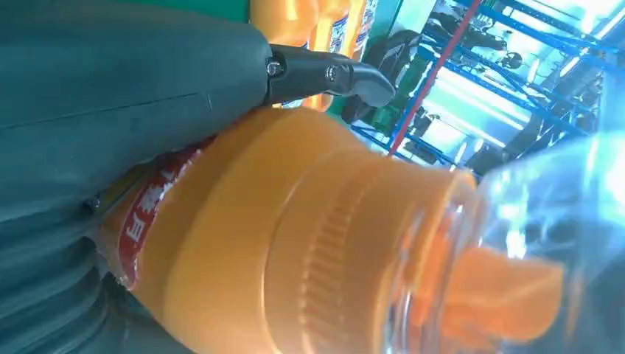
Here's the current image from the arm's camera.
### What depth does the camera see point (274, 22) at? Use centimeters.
32 centimeters

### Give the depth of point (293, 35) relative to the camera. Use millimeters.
340 millimeters

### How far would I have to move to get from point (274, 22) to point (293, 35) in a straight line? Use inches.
1 inch

